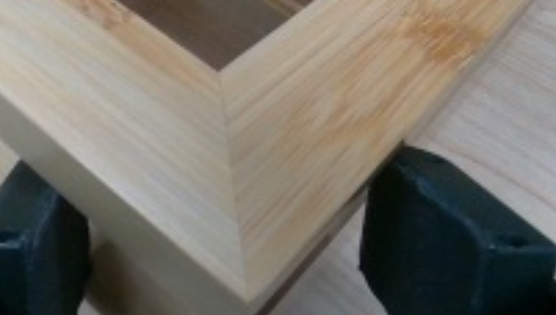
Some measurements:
Question: i need the depth for the surface at (x=161, y=95)
Answer in inches. Round it. Reply in plain English.
Answer: Around 3 inches.

Question: what depth is the surface at (x=53, y=34) at
Answer in inches. Round it. Reply in plain English.
Answer: The camera is 3 inches from the surface at (x=53, y=34).

Question: Which has more distance from the camera: the surface at (x=305, y=145) or the surface at (x=441, y=145)? Reply in plain English.
Answer: I'd go with the surface at (x=441, y=145).

Question: what depth is the surface at (x=84, y=244) at
Answer in inches. Round it. Reply in plain English.
Answer: Estimated at 3 inches.

